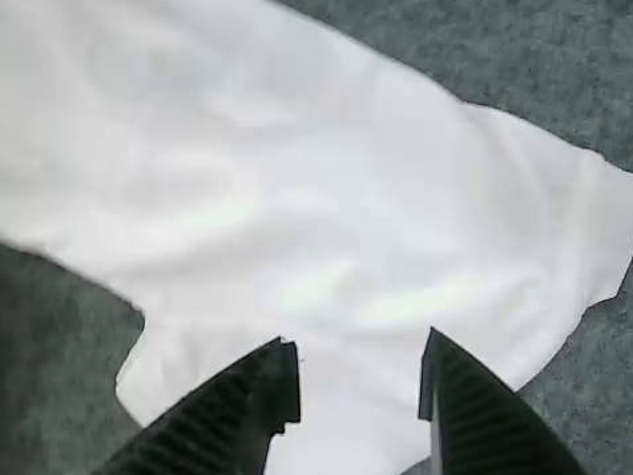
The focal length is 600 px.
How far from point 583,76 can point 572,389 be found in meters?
0.128

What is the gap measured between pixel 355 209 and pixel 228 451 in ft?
0.520

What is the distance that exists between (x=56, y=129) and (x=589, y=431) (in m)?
0.252

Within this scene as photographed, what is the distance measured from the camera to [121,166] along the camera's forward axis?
24.2 centimetres

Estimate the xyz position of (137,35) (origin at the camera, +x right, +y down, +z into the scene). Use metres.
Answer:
(-0.068, -0.077, 0.236)

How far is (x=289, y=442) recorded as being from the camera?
25.6cm

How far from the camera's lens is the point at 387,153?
0.790ft

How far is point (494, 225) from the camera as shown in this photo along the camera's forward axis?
0.244 m

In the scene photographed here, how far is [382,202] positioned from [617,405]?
0.437 feet

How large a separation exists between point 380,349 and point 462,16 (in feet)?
0.444

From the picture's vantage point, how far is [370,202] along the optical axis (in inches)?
9.57

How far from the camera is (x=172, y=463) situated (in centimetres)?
9.2

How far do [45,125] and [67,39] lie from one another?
1.33 inches

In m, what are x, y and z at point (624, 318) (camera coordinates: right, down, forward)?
(0.128, 0.034, 0.248)

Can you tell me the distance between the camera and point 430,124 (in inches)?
9.43

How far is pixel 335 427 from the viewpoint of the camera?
0.255 meters

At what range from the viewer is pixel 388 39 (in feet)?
0.774

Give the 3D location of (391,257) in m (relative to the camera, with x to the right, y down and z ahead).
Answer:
(0.031, 0.008, 0.245)
